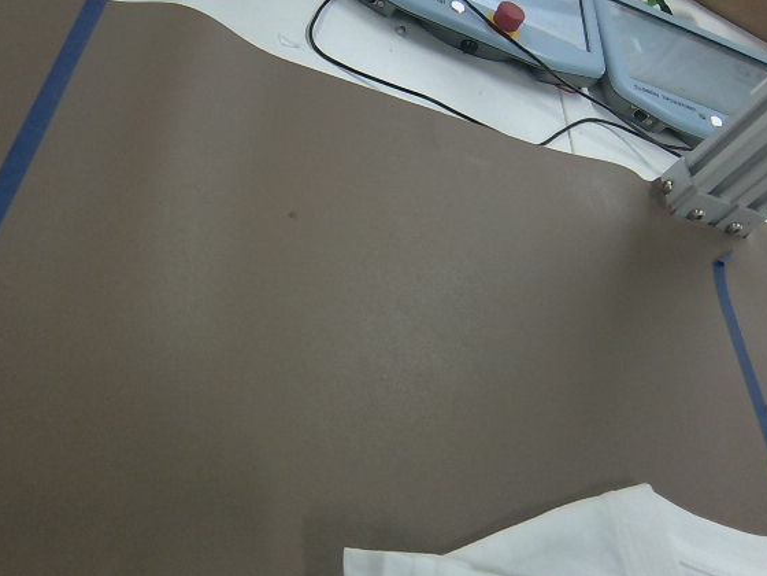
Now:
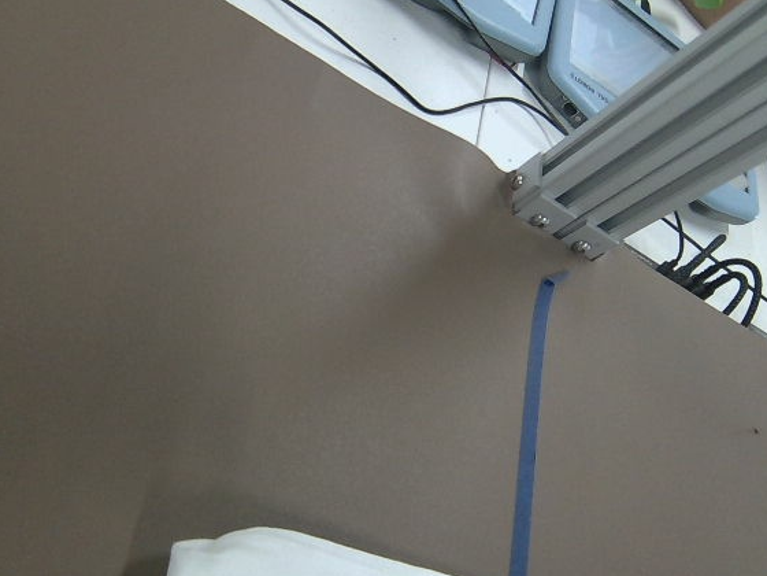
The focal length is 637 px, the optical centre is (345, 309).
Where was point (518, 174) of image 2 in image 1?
[665, 180]
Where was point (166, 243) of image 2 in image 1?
[447, 296]
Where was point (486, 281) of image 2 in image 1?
[673, 273]
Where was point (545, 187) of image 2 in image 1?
[699, 185]
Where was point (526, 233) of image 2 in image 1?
[686, 227]
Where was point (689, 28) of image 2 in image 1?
[707, 18]
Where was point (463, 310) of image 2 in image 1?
[666, 301]
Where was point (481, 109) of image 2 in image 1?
[568, 134]
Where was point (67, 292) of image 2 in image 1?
[402, 349]
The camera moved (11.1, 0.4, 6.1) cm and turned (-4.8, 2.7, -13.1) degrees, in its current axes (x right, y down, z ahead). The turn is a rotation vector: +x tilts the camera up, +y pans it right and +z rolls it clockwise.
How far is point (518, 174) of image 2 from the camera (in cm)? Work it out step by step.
Match in image 1: (665, 180)
Lens distortion: small
With the camera's turn undone = (665, 180) rotated by (4.8, -2.7, 13.1) degrees = (660, 200)
Parallax in x = 660 - 518 = 142 px
Pixels from centre = 660 - 345 = 315 px
Depth = (focal length * move right - pixels from centre * move ahead) / parallax = (637 * 11.1 - 315 * 6.1) / 142 = (7070.7 - 1921.5) / 142 = 5149.2 / 142 = 36.3 cm
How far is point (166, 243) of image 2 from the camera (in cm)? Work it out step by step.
Match in image 1: (447, 296)
Lens distortion: small
With the camera's turn undone = (447, 296) rotated by (4.8, -2.7, 13.1) degrees = (423, 263)
Parallax in x = 423 - 166 = 257 px
Pixels from centre = 423 - 345 = 78 px
Depth = (focal length * move right - pixels from centre * move ahead) / parallax = (637 * 11.1 - 78 * 6.1) / 257 = (7070.7 - 475.8) / 257 = 6594.9 / 257 = 25.7 cm
